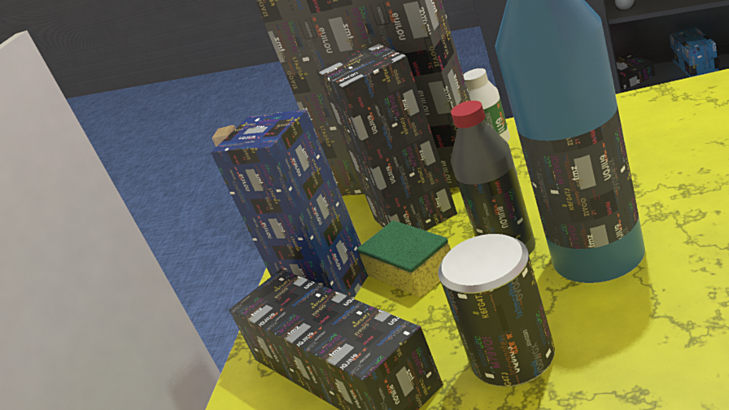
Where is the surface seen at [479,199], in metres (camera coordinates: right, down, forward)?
(0.112, -0.005, 0.769)

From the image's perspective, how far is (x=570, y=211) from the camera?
70.1 cm

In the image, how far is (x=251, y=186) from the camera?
0.770 metres

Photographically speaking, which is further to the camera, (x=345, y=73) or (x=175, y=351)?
(x=175, y=351)

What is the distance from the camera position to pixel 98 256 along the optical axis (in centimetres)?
118.8

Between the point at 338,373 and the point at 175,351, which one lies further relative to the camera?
the point at 175,351

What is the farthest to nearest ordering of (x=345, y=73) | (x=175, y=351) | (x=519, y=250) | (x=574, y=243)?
(x=175, y=351), (x=345, y=73), (x=574, y=243), (x=519, y=250)

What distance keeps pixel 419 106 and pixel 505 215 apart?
0.514 feet

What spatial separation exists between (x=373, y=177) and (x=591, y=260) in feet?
0.838

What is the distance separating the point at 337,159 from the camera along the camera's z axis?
101.4 centimetres

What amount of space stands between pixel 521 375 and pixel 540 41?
10.64 inches

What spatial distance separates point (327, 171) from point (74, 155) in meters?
0.545

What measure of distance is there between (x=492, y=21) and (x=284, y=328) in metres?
1.425

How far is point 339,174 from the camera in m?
1.027

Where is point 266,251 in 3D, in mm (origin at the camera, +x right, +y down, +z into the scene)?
(-101, 48, 819)

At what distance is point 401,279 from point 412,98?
19.2 cm

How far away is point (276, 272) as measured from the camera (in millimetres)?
803

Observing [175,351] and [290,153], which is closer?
[290,153]

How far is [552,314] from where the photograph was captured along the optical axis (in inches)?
28.34

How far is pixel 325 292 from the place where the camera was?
744 millimetres

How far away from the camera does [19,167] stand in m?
1.067

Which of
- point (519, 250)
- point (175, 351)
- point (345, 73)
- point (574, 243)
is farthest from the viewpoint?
point (175, 351)

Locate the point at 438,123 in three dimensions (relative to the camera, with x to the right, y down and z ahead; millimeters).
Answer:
(87, -95, 923)
